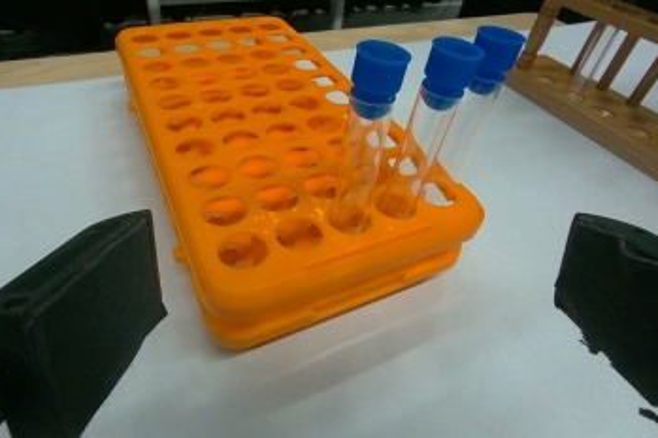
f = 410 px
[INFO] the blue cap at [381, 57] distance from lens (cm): 12
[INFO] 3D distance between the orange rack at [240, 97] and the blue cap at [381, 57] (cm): 13
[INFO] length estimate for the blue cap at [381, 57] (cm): 2
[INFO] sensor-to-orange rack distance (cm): 23
